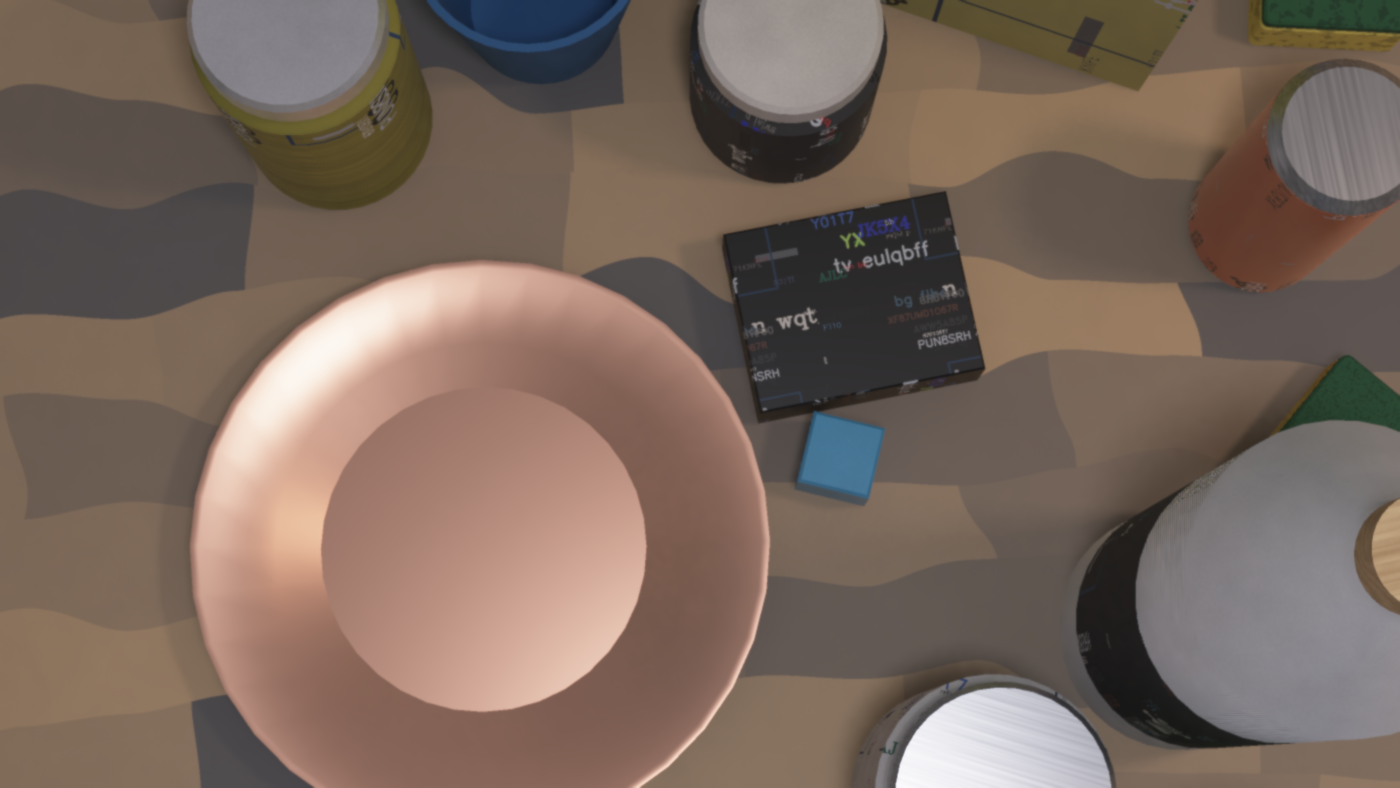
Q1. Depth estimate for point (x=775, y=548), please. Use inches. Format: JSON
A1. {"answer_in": 35.6}

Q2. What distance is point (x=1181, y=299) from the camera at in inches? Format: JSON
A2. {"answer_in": 36.2}

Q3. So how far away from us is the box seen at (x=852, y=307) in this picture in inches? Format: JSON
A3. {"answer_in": 35.1}

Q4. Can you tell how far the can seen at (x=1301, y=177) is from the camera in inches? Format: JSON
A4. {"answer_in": 31.1}

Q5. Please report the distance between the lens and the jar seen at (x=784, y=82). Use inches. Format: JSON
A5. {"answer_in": 32.9}

